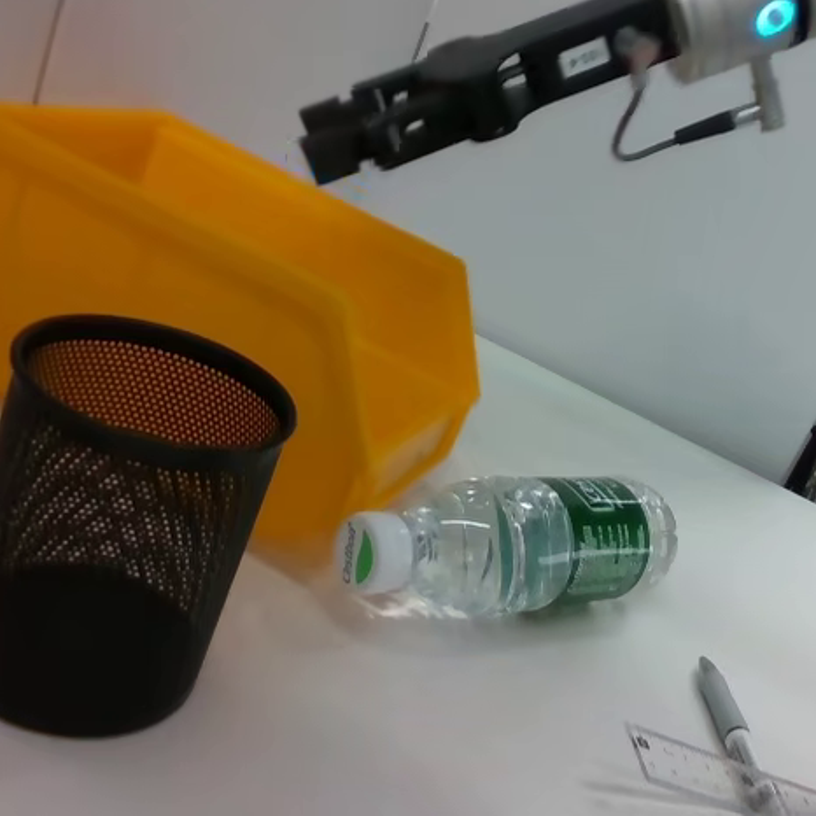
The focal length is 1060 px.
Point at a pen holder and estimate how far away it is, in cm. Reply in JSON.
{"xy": [111, 520], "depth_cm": 29.7}
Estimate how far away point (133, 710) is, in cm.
32.7
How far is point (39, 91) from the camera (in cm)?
47.9
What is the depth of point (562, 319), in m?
0.844
